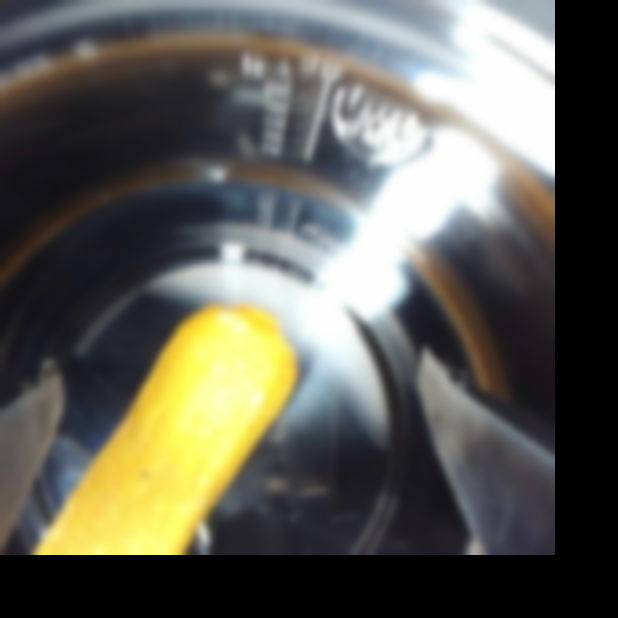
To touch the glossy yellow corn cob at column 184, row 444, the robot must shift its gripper 1.7 centimetres left, 2.3 centimetres down and 0.2 centimetres forward.
